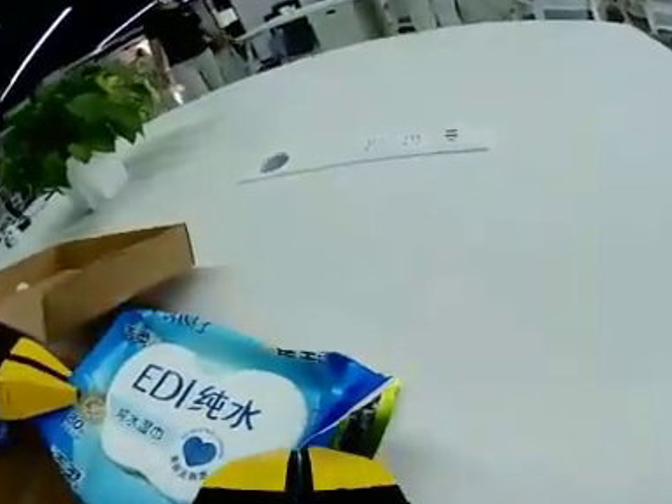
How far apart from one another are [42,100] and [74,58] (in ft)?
20.48

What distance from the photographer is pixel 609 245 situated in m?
0.20

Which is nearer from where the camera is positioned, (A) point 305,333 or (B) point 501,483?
(B) point 501,483

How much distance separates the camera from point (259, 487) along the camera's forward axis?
7.7 cm

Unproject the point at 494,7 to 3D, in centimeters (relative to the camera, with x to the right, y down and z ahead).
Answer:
(115.9, -175.3, 203.0)

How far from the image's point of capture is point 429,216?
27.8 cm

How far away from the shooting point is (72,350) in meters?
0.20

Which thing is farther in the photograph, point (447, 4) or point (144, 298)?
point (447, 4)

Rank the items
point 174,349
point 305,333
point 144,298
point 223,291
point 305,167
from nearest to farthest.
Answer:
point 174,349 → point 305,333 → point 223,291 → point 144,298 → point 305,167

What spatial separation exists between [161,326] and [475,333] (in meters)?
0.18

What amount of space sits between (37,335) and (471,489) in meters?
0.28

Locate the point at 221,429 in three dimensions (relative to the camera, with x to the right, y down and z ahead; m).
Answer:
(-0.047, 0.074, 0.137)

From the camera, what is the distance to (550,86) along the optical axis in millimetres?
377

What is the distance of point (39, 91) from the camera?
0.46 meters

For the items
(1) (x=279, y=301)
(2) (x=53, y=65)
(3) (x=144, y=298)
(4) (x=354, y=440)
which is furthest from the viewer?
(2) (x=53, y=65)

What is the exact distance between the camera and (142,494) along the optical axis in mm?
116

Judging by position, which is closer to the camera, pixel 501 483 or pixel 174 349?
pixel 501 483

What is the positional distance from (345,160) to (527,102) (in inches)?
8.95

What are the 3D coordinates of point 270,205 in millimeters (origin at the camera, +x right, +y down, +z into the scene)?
(-66, -48, 370)

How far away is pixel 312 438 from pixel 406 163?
0.28m

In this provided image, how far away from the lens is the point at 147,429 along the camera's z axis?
138 mm

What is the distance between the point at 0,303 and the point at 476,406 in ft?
1.71

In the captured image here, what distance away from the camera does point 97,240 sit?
0.37m
